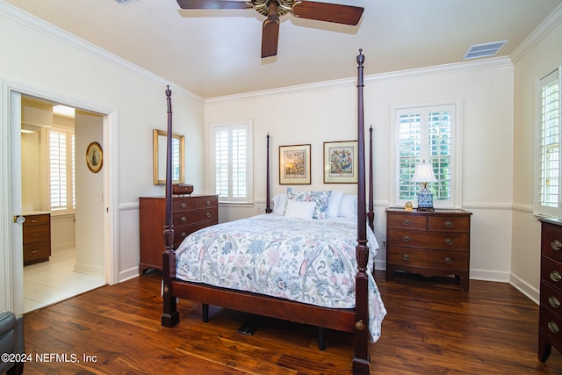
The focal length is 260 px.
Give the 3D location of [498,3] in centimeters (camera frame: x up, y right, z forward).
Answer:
(162, 191, 232)

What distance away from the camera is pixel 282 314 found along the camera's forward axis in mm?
2006

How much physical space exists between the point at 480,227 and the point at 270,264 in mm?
3073

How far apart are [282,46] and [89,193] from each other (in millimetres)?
3317

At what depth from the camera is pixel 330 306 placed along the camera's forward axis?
1856 mm

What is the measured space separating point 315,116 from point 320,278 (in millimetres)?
2978

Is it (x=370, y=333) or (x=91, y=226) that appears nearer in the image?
(x=370, y=333)

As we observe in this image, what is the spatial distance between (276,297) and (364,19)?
8.74 feet

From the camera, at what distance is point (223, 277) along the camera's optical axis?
220 cm

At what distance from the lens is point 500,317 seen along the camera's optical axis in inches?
97.3

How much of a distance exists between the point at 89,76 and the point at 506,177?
524cm

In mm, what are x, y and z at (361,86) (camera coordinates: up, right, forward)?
(707, 563, 1851)

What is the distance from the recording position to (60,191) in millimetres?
5090

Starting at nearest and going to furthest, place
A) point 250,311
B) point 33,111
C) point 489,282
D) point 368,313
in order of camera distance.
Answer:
point 368,313
point 250,311
point 489,282
point 33,111

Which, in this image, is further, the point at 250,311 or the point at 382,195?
the point at 382,195

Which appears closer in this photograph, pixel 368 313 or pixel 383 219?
pixel 368 313

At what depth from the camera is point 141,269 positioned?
12.0ft

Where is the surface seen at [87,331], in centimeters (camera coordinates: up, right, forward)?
(-124, -166, 227)

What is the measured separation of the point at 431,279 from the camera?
11.4ft

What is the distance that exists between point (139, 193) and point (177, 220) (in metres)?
0.72

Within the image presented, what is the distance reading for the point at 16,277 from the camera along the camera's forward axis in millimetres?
2451

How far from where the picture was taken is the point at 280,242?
2.13 metres

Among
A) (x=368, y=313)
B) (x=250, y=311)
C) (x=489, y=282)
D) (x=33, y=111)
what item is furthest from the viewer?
(x=33, y=111)
